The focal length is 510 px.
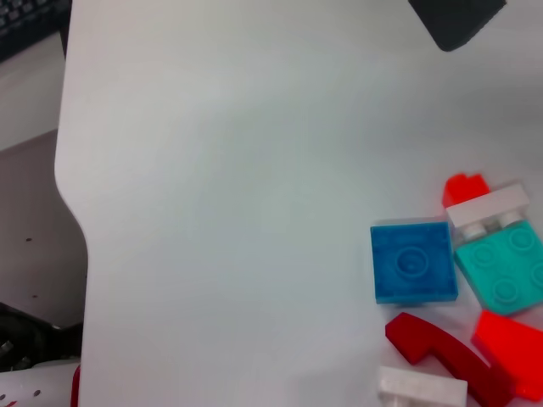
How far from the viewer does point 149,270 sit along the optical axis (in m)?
0.247

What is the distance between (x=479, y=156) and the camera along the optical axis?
0.238 meters

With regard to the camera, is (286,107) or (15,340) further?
(15,340)

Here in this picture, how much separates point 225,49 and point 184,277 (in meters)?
0.138

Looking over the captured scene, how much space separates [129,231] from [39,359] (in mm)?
853

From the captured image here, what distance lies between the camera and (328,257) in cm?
23.2

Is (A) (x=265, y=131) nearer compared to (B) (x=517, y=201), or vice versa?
(B) (x=517, y=201)

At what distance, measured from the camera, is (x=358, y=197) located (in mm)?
242

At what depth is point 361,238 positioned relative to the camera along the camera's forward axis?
0.233 m

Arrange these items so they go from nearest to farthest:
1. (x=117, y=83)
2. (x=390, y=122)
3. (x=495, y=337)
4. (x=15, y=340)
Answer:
(x=495, y=337), (x=390, y=122), (x=117, y=83), (x=15, y=340)

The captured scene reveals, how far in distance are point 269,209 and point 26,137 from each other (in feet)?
1.429

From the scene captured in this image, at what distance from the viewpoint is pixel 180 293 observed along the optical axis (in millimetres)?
238

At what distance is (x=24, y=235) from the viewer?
71.0 centimetres

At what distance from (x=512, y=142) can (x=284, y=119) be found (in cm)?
11.0

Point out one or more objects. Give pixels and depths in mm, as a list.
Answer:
- teal block [501,270]: 204 mm
- blue block [414,262]: 212 mm

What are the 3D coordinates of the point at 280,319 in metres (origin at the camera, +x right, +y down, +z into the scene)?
(0.002, 0.049, 0.224)

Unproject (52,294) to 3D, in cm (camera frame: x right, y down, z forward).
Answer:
(-37.5, 14.8, 86.8)

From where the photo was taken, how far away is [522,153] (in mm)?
234
